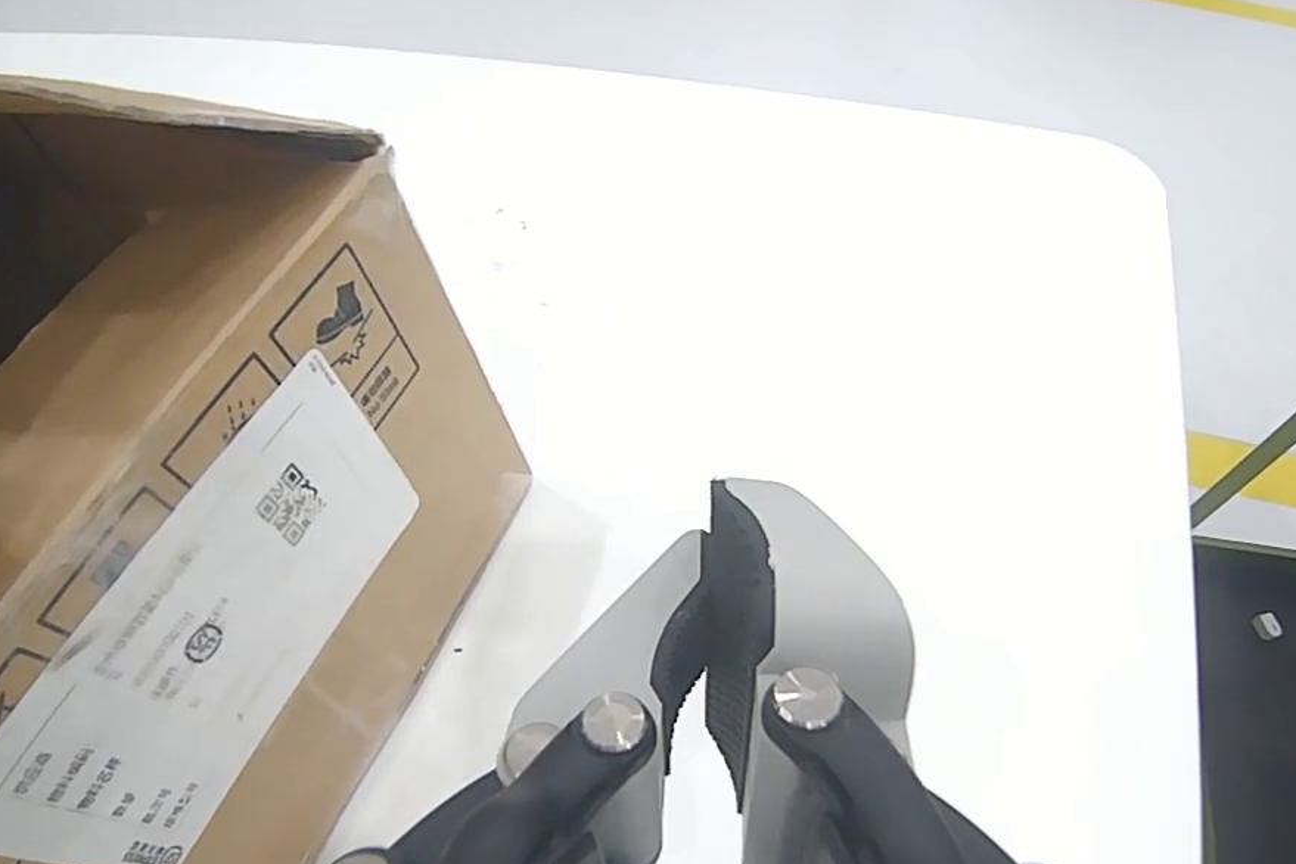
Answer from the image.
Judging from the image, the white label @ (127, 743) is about 12.9 centimeters long.
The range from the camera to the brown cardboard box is 15.8 centimeters.
